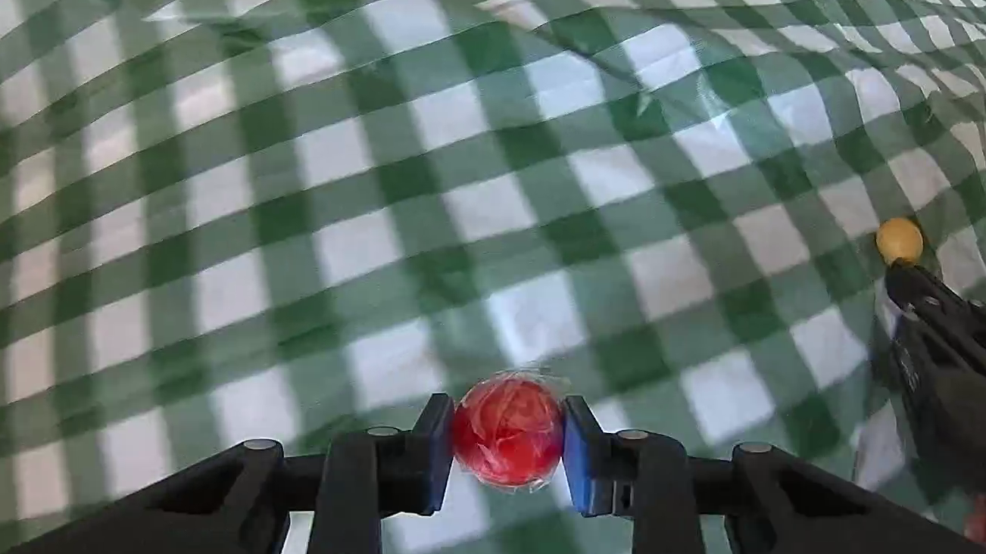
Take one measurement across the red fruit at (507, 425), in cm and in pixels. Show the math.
Physical size ≈ 3.0 cm
Opposite edges: (507, 371), (507, 489)
Apparent size = 489 − 371 = 118 px
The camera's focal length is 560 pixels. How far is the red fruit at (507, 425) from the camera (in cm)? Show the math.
Distance from the camera = focal length × physical size ÷ apparent size = 560 × 3.0 ÷ 118 = 14.2 cm
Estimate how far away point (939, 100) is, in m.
0.26
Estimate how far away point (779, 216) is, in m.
0.25
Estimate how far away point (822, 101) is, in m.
0.26
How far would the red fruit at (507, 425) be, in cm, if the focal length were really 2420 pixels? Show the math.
Distance from the camera = focal length × physical size ÷ apparent size = 2420 × 3.0 ÷ 118 = 61.5 cm
